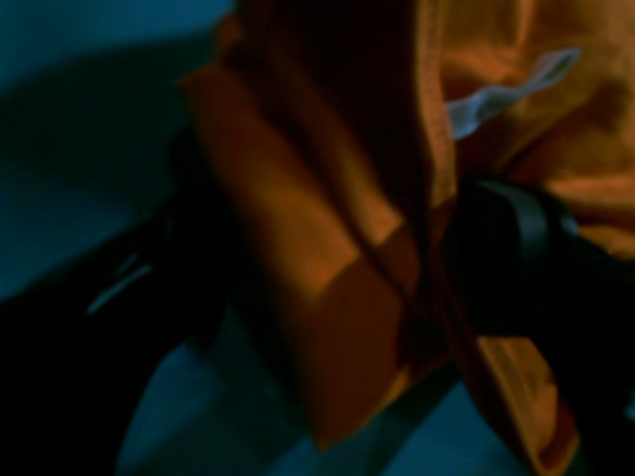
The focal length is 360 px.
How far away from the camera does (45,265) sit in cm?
9.8

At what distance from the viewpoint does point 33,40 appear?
9.7cm

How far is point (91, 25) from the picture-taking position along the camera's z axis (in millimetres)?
99

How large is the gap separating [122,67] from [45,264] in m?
0.054

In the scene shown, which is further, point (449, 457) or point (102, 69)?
point (449, 457)

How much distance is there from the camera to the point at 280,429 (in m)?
0.111

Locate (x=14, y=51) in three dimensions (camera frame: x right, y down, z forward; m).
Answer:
(-0.073, -0.046, 0.096)

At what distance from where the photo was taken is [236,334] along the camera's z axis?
0.354 ft

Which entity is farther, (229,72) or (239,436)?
(239,436)

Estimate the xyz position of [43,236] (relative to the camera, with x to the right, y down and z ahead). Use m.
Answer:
(-0.067, 0.000, 0.097)

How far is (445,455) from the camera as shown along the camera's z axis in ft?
0.413

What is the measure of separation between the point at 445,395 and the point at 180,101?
0.128 m

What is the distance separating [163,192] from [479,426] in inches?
5.36

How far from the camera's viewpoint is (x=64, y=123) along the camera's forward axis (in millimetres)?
98

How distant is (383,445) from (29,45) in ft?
0.499

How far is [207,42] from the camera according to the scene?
0.344ft

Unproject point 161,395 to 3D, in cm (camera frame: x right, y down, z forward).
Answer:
(-4.2, 4.3, 10.4)

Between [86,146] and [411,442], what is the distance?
13.4 centimetres

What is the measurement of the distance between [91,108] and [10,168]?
2.4 cm

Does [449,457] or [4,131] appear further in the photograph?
[449,457]

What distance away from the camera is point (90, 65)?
99 millimetres
